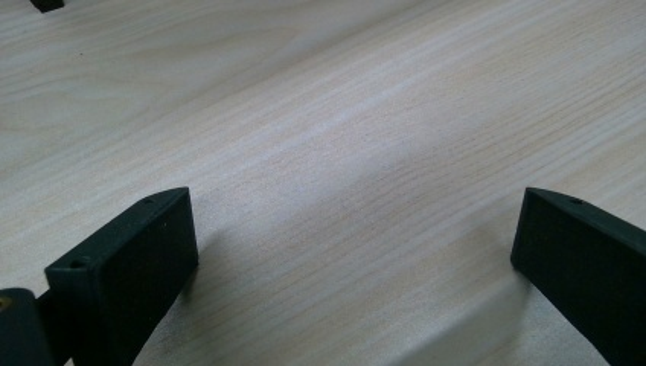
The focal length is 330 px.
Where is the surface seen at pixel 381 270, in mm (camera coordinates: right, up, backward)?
(21, -31, -117)

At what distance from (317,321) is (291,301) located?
11mm

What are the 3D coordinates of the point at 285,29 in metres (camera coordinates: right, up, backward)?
(-0.019, 0.078, -0.167)

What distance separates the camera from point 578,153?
0.136 metres

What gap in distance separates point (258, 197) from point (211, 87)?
60 millimetres

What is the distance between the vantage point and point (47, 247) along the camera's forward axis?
0.398 feet

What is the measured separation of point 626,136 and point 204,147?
0.587ft

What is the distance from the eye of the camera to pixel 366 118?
0.144m

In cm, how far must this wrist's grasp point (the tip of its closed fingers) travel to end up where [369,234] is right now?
1.7

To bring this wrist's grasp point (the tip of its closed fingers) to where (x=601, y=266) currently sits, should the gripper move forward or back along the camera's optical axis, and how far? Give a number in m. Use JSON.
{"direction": "back", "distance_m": 0.045}

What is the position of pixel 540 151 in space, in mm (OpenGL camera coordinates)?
(90, 13, -137)

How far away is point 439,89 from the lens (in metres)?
0.150

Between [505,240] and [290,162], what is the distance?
0.286 feet

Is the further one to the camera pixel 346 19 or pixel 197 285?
pixel 346 19

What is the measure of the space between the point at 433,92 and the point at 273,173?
0.081m

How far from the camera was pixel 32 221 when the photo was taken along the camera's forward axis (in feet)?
0.413

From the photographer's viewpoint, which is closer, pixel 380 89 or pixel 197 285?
pixel 197 285

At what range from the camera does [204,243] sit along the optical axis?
0.122 meters

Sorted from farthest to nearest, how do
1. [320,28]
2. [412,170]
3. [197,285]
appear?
[320,28], [412,170], [197,285]

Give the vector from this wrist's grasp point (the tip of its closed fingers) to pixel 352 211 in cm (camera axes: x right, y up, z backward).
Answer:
(0.2, -0.3, -1.3)

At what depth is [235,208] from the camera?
128mm

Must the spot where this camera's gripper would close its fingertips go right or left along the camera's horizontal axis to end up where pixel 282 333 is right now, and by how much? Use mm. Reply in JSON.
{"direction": "left", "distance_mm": 23}

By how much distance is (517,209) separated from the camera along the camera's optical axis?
127mm

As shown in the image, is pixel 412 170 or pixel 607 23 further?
pixel 607 23

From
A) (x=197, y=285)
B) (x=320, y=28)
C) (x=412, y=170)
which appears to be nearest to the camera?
(x=197, y=285)

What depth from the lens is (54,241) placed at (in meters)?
0.122

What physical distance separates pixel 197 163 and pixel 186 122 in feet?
0.072
